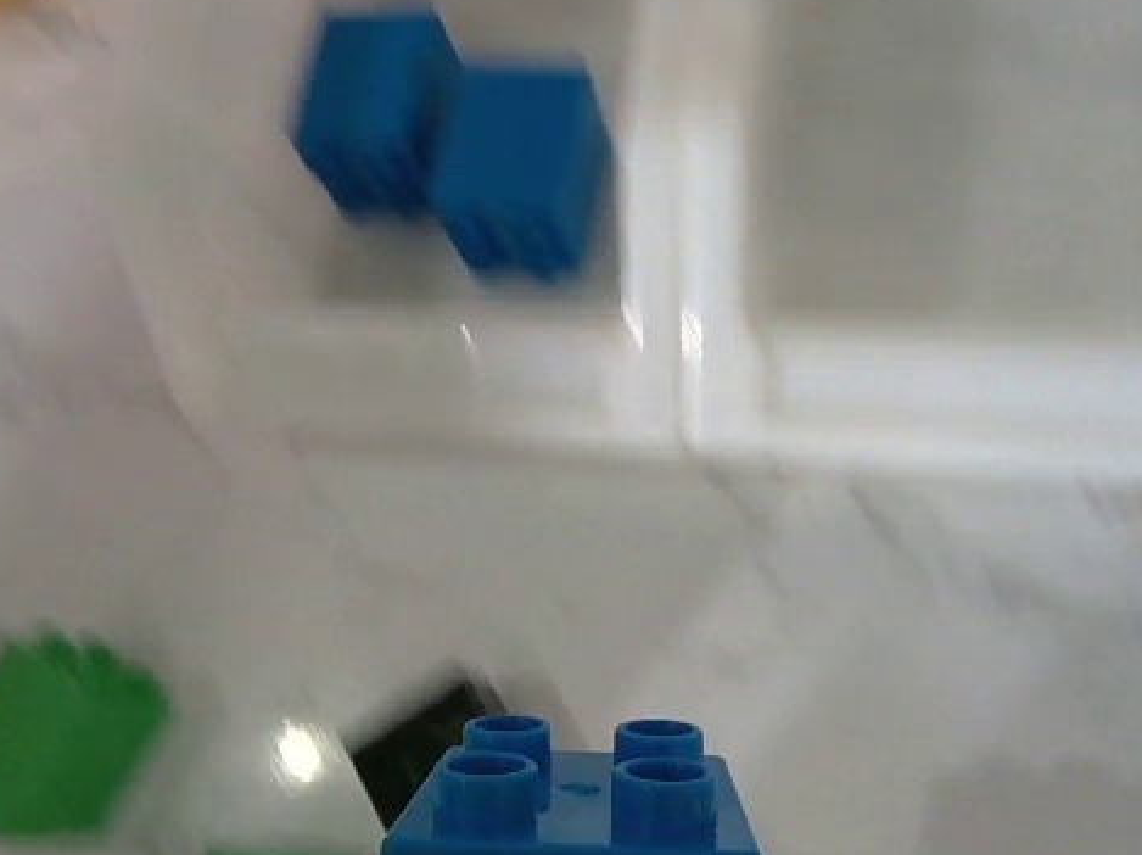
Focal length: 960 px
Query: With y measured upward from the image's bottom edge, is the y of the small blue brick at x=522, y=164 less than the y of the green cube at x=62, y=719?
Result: no
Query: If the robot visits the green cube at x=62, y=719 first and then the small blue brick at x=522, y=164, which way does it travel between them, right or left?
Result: right
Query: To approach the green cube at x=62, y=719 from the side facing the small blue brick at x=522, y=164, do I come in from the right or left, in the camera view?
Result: right
